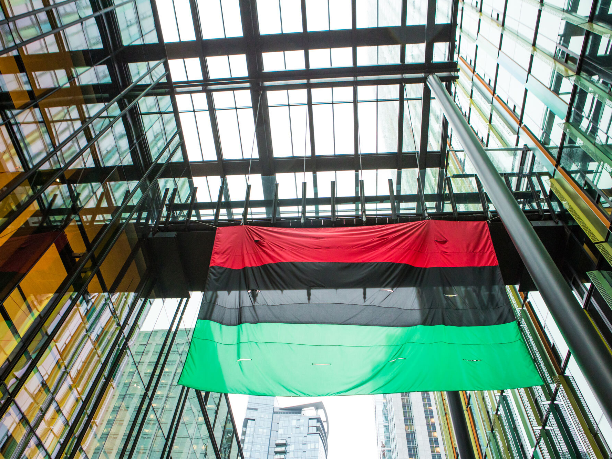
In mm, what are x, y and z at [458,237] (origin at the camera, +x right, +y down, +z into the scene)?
(3990, 217, 11151)

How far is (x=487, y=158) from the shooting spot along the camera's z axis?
7765 mm

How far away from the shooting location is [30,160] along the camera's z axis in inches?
352

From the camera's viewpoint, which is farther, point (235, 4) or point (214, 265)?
point (235, 4)

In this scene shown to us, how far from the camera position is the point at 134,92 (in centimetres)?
1448

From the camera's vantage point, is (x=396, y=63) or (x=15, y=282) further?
(x=396, y=63)

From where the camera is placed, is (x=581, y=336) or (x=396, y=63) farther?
(x=396, y=63)

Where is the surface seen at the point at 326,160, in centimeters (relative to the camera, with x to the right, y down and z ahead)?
(106, -360, 2214)

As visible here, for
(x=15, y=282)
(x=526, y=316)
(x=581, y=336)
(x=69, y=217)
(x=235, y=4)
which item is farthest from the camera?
(x=235, y=4)

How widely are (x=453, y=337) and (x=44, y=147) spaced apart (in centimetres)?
987

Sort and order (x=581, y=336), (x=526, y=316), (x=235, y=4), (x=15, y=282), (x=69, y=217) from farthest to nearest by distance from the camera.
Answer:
1. (x=235, y=4)
2. (x=526, y=316)
3. (x=69, y=217)
4. (x=15, y=282)
5. (x=581, y=336)

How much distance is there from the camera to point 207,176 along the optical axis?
22559 mm

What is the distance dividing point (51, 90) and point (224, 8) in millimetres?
10677

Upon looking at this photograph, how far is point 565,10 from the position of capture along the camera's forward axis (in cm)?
1116

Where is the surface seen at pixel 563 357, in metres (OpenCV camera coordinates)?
(7.49, 3.72, 12.44)

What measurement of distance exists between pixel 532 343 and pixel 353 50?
545 inches

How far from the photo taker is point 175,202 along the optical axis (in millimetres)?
14951

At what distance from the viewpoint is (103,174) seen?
39.0 ft

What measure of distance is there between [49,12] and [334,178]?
402 inches

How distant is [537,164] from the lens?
1368cm

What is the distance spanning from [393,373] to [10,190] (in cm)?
834

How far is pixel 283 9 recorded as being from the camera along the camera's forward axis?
18.6m

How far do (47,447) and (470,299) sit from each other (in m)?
9.61
